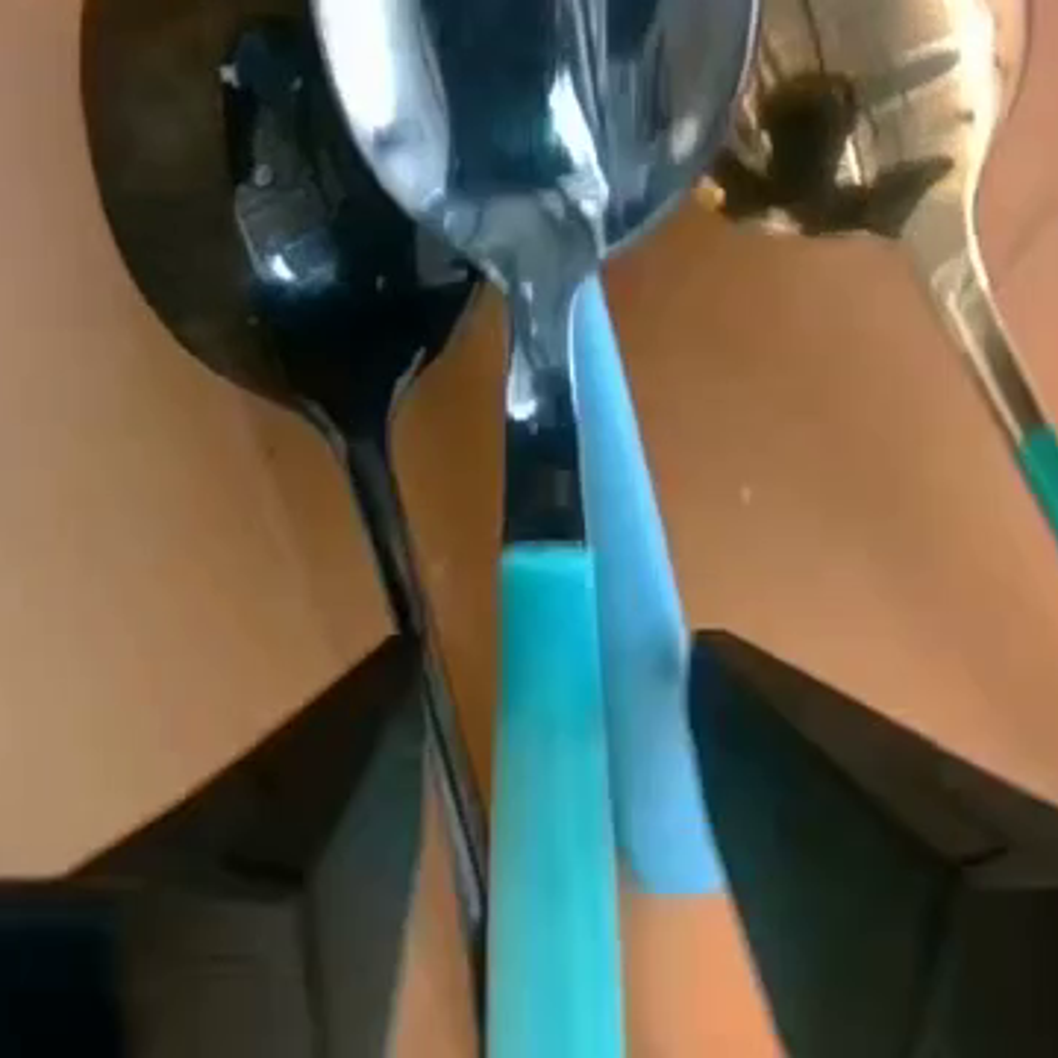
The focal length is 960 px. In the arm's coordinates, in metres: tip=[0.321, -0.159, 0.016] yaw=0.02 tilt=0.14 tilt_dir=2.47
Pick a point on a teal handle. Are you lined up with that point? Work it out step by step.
Teal handle: pixel (553, 974)
Where the gripper would land: (579, 685)
Gap right in the picture ~ -0.001 m
Gap up in the picture ~ -0.022 m
Picture right, in the arm's axes = (cos(yaw), sin(yaw)) = (cos(0.02), sin(0.02)) = (1.000, 0.020)
Picture up, in the arm's axes = (-sin(yaw), cos(yaw)) = (-0.020, 1.000)
Move = gap right * picture right + gap up * picture up = -0.001 * (1.000, 0.020) + (-0.022) * (-0.020, 1.000) = (-0.001, -0.022) m
Goal = tip + move = (0.321, -0.159) + (-0.001, -0.022) = (0.320, -0.181) m
Length of the move = sqrt((-0.001)**2 + (-0.022)**2) = 0.022 m
Lined up (within 0.02 m)? 0.022 >= 0.02, so no
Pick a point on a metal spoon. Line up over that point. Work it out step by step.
Metal spoon: pixel (886, 74)
Where the gripper would land: (579, 685)
Gap right in the picture ~ 0.030 m
Gap up in the picture ~ 0.065 m
Picture right, in the arm's axes = (cos(yaw), sin(yaw)) = (cos(0.02), sin(0.02)) = (1.000, 0.020)
Picture up, in the arm's axes = (-sin(yaw), cos(yaw)) = (-0.020, 1.000)
Move = gap right * picture right + gap up * picture up = 0.030 * (1.000, 0.020) + 0.065 * (-0.020, 1.000) = (0.029, 0.066) m
Goal = tip + move = (0.321, -0.159) + (0.029, 0.066) = (0.350, -0.093) m
Length of the move = sqrt(0.029**2 + 0.066**2) = 0.072 m
Lined up already (within 0.02 m)? 0.072 >= 0.02, so no
